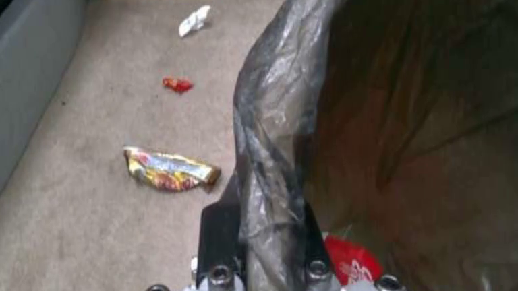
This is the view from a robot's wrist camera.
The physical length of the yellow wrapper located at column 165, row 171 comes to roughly 190 mm.
